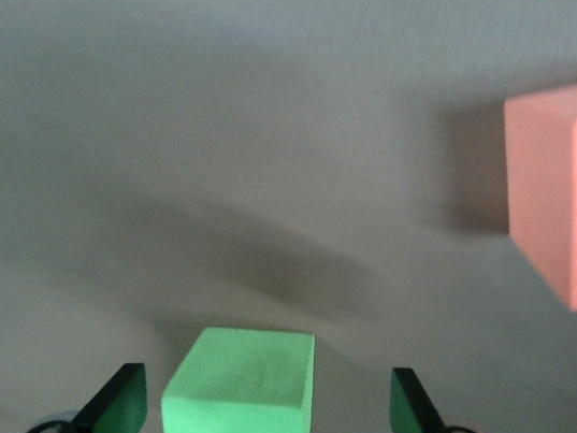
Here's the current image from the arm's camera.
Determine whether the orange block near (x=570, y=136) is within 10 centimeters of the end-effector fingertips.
No.
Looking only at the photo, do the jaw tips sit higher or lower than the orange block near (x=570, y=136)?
In the photo, the jaw tips appear lower than the orange block near (x=570, y=136).
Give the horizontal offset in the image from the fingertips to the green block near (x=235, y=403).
0.012 meters left, roughly.
